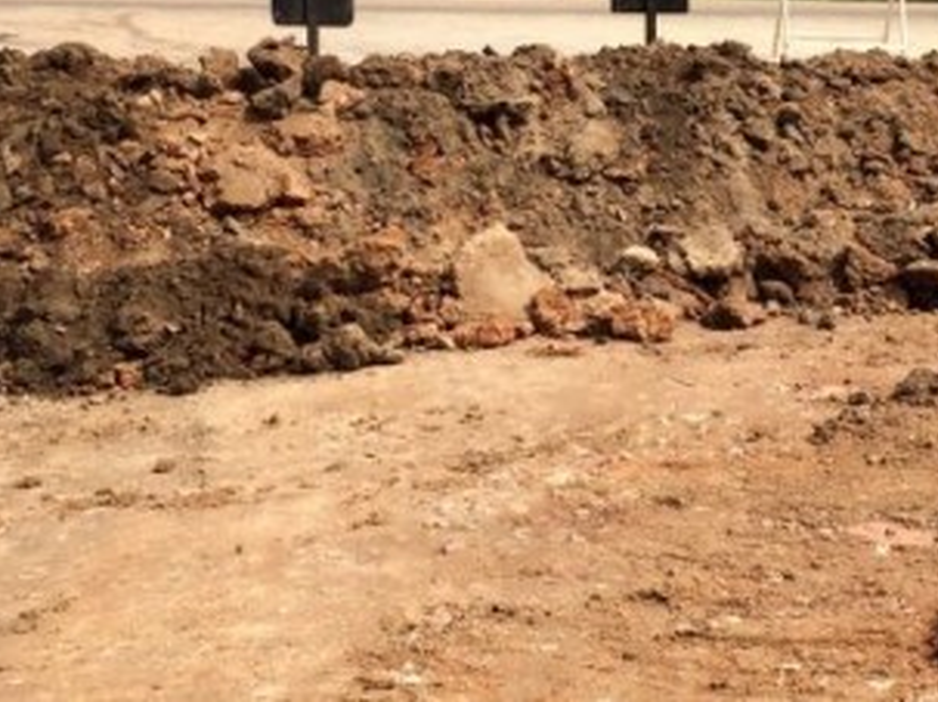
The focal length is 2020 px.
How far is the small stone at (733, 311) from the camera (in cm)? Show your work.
Opposite edges: (705, 316), (767, 316)
Actual size ≈ 26.2 cm
Size in pixels = 767 − 705 = 62 px
Distance from the camera = focal length × actual size ÷ size in pixels = 2020 × 26.2 ÷ 62 = 853.6 cm
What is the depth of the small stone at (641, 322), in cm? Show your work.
Opposite edges: (604, 319), (678, 323)
Actual size ≈ 30.3 cm
Size in pixels = √((678 − 604)² + (323 − 319)²) = 74 px
Distance from the camera = focal length × actual size ÷ size in pixels = 2020 × 30.3 ÷ 74 = 827.1 cm
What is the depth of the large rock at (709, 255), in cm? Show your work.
Opposite edges: (675, 250), (743, 250)
Actual size ≈ 29.7 cm
Size in pixels = 743 − 675 = 68 px
Distance from the camera = focal length × actual size ÷ size in pixels = 2020 × 29.7 ÷ 68 = 882.3 cm
